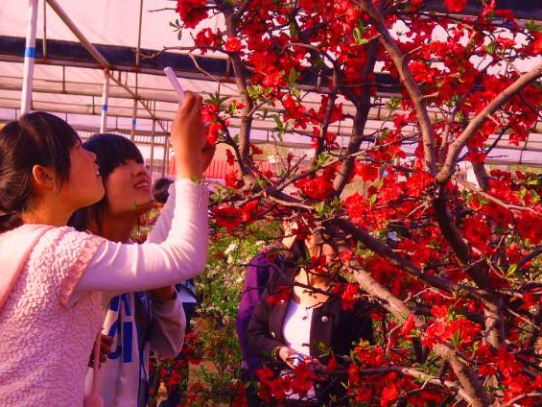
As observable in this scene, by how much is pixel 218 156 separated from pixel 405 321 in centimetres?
2889

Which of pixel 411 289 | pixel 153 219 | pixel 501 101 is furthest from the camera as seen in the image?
pixel 153 219

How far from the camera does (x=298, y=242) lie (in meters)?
3.19

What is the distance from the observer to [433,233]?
296 cm

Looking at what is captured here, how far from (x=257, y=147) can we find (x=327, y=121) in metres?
0.26

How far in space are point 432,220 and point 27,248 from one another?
5.40ft

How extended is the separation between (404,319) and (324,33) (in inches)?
40.3

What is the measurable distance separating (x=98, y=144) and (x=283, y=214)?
64cm

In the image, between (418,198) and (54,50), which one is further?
(54,50)

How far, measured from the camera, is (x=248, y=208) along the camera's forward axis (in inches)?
103

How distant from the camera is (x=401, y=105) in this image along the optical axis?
9.68 feet

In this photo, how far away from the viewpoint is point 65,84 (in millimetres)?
16337

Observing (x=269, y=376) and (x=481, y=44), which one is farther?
(x=269, y=376)

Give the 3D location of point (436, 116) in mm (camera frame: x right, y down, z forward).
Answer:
(635, -332, 3117)

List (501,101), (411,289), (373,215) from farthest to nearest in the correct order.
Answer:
(411,289)
(373,215)
(501,101)

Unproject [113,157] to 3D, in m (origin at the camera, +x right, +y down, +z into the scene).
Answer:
(-0.48, -0.14, 2.51)

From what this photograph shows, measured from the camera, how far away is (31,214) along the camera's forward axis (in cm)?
190

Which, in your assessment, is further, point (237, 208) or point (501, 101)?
point (237, 208)

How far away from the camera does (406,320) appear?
2.50 m

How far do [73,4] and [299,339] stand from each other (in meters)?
9.16

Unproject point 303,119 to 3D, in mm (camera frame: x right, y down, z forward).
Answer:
(107, -275, 2679)

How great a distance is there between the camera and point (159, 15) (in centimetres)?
1156

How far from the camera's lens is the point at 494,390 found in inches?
103
